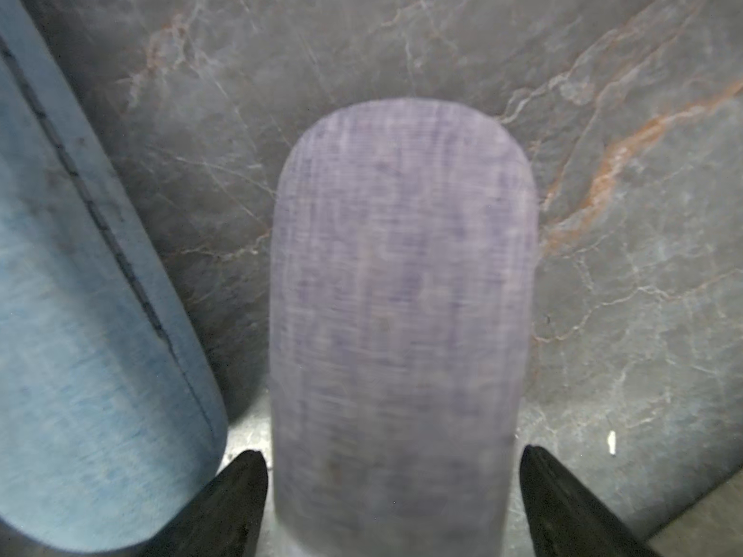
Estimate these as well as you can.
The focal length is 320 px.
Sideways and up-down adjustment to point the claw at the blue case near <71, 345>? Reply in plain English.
To face the blue case near <71, 345> head-on, the hand should translate 0.071 m to the left and 0.045 m up.
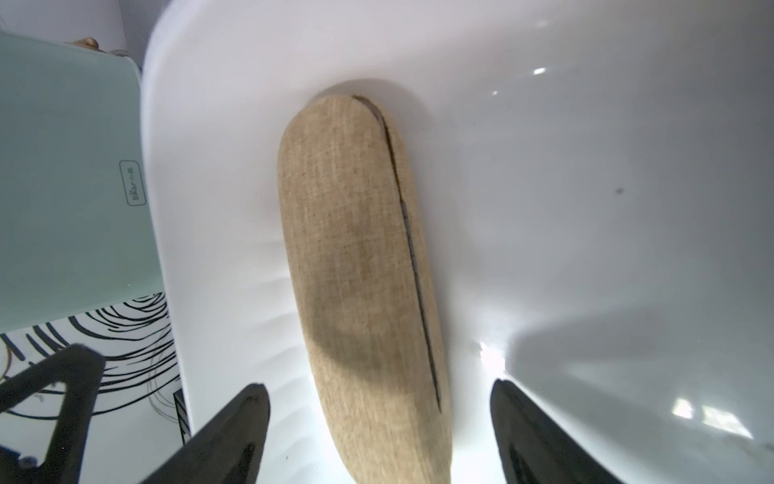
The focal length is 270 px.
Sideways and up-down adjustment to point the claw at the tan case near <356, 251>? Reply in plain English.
To face the tan case head-on, the hand should translate 0.009 m to the left and 0.042 m up.
